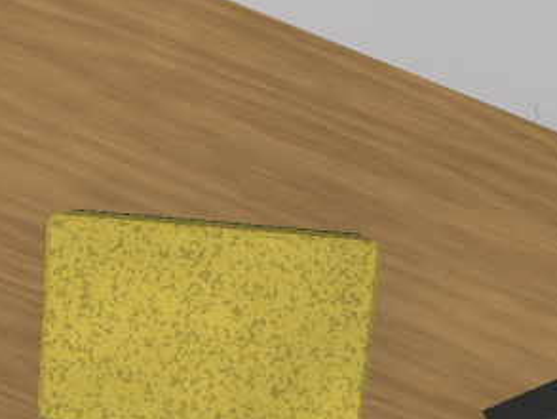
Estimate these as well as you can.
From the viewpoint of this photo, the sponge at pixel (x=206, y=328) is 25.1 cm away.
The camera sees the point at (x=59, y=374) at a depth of 24.9 cm.
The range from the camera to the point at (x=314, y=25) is 28.2 cm.
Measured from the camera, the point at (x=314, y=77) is 28.1 cm away.
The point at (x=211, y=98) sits 27.9 cm from the camera.
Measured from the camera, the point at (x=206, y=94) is 27.9 cm away.
